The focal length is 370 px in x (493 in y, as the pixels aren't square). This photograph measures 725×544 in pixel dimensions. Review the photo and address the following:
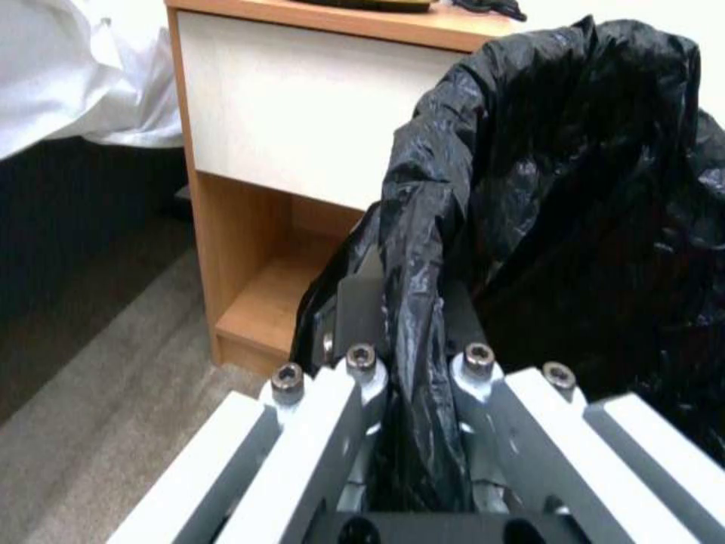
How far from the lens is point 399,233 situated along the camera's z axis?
112 mm

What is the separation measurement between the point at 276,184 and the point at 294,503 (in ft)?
1.441

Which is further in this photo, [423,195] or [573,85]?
[573,85]

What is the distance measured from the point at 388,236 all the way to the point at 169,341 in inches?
26.58

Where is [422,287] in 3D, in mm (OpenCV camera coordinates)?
(16, 3, 97)

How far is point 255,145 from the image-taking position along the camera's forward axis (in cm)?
45.9

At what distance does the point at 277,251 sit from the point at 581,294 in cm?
65.3

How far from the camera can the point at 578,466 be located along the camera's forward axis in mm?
63

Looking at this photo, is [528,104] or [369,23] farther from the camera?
[369,23]

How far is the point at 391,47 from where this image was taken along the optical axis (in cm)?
36.8

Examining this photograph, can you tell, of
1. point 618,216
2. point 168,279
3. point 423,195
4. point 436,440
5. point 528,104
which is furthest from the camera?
point 168,279

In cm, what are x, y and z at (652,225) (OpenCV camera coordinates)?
(14.1, -1.6, 17.6)

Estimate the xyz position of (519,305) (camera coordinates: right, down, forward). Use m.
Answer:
(0.086, 0.014, 0.197)

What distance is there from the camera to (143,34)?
0.492 m

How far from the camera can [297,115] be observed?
1.399 ft

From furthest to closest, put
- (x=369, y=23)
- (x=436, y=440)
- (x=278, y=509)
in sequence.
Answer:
1. (x=369, y=23)
2. (x=436, y=440)
3. (x=278, y=509)

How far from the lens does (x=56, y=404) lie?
56.9 centimetres

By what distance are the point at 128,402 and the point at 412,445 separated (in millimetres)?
642

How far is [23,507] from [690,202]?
699 millimetres

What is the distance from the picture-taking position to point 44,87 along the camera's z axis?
0.330m

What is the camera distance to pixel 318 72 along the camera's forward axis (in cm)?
40.0

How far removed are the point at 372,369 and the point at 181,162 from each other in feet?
2.143
